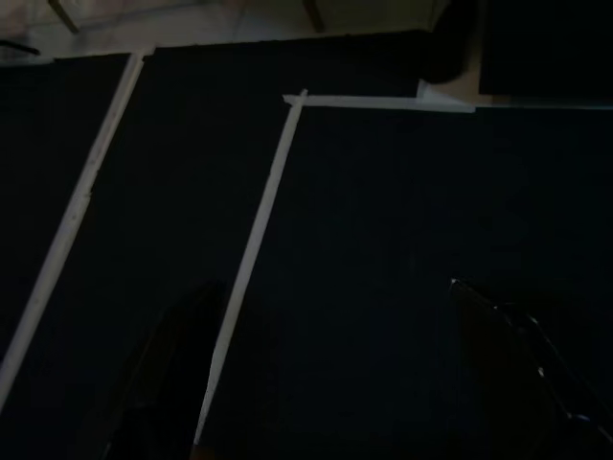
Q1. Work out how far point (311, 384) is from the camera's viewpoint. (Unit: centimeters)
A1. That's 71.5 cm.

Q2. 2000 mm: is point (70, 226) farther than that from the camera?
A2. nope

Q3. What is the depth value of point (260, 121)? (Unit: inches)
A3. Close to 38.0 in.

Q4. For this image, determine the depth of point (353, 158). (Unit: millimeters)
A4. It's roughly 859 mm from the lens.

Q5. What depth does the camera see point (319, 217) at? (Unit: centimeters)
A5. Estimated at 83.4 cm.

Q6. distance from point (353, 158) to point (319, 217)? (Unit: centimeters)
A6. ~15.2 cm

